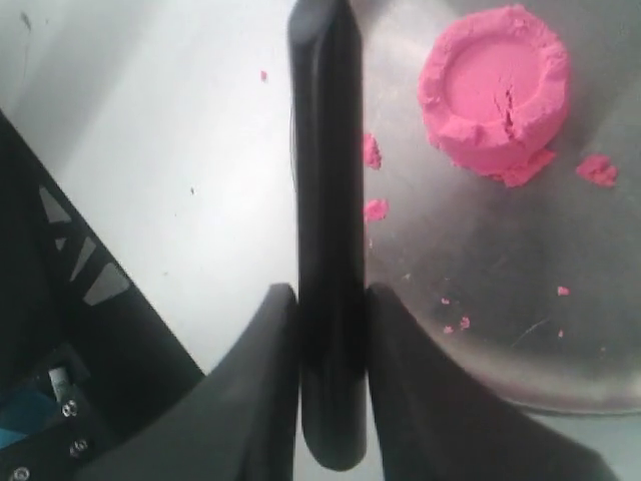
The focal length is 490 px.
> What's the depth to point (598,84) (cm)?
Approximately 22.5 centimetres
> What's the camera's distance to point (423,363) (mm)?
Approximately 81 millimetres
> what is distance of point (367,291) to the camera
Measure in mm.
Approximately 112 millimetres
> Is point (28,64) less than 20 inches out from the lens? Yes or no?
Yes
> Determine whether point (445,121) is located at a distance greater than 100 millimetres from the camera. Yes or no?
Yes
